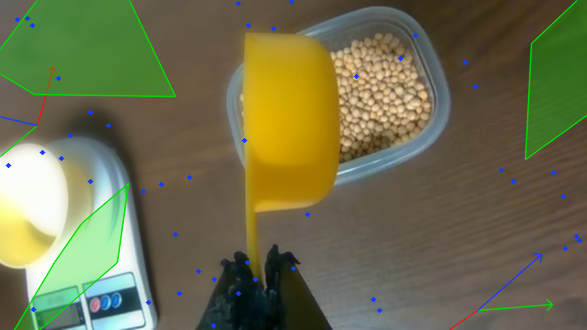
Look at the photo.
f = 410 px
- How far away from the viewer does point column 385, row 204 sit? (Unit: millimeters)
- 360 mm
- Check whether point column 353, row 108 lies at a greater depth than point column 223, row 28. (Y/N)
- N
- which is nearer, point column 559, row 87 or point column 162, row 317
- point column 559, row 87
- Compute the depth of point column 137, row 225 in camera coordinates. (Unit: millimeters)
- 412 mm
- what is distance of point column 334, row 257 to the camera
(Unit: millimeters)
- 366 mm
